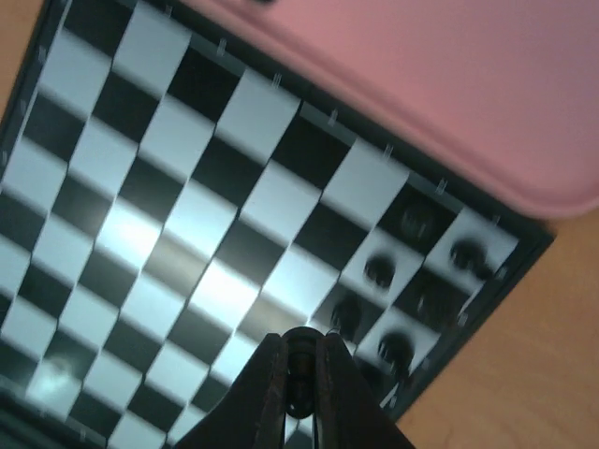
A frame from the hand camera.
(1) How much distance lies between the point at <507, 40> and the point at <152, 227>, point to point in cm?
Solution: Roughly 20.7 cm in a straight line.
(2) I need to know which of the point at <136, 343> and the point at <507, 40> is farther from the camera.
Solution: The point at <136, 343> is the more distant one.
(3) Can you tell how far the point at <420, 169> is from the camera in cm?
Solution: 18.1 cm or so.
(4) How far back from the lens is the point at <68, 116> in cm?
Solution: The camera is 19.6 cm from the point at <68, 116>.
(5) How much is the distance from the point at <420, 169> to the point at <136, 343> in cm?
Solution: Estimated: 19.4 cm.
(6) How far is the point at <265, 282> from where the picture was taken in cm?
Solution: The depth is 20.4 cm.
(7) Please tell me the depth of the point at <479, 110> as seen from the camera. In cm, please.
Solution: Somewhere near 18.3 cm.
